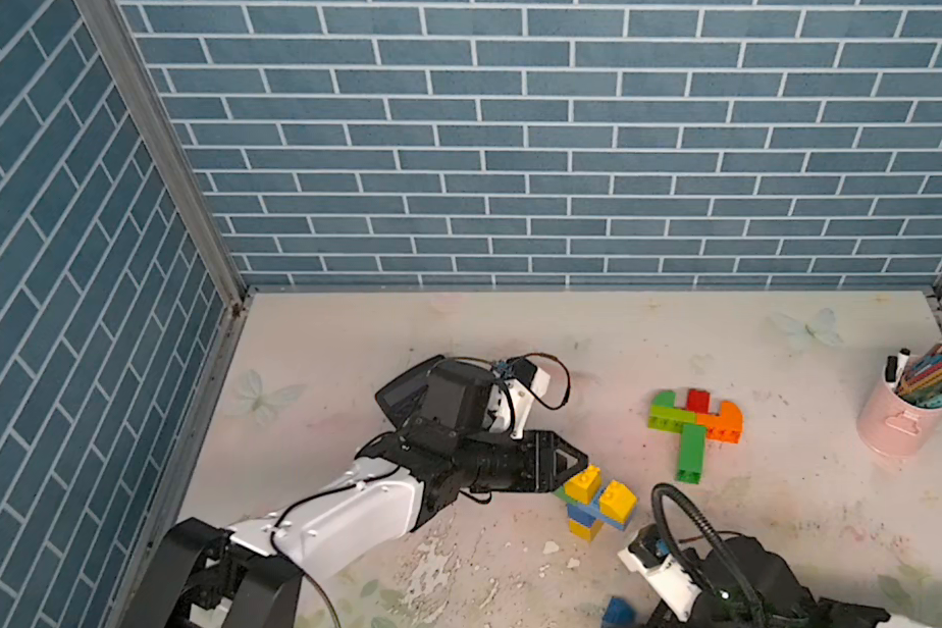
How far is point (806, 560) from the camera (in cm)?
94.5
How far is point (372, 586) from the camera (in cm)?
91.6
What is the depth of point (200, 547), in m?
0.47
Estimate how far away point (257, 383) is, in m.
1.11
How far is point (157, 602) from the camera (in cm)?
46.7
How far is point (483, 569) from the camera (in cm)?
92.9
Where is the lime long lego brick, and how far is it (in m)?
(667, 419), 1.059 m
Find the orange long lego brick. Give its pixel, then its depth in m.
(727, 426), 1.043 m
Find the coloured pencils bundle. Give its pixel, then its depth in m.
(932, 378), 0.970 m
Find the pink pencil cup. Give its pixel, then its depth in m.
(896, 426), 0.983 m
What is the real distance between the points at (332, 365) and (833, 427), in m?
0.74
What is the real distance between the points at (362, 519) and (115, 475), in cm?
55.5
